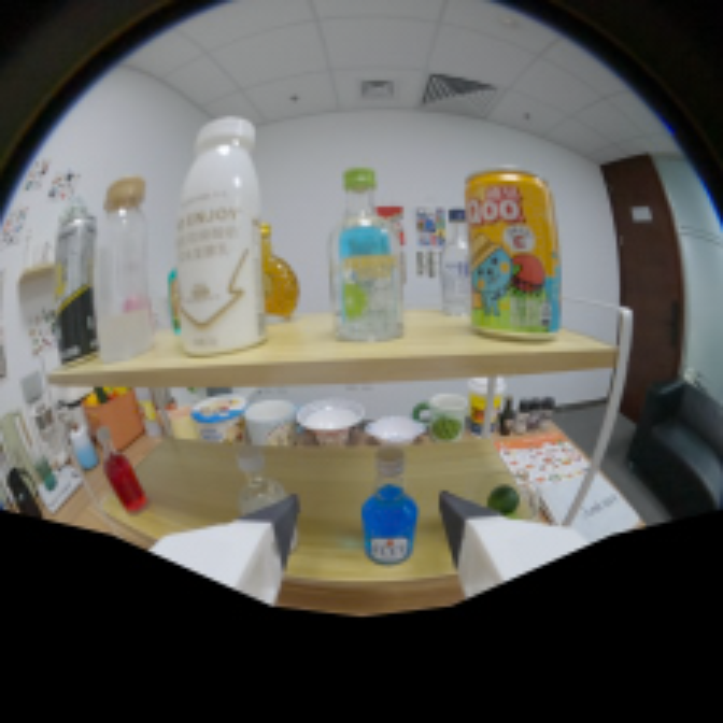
<question>Is there a top shelf in this image? (yes/no)</question>
<answer>yes</answer>
<question>Report the depth value at the spot at pixel [527, 217].</question>
<answer>0.105m</answer>
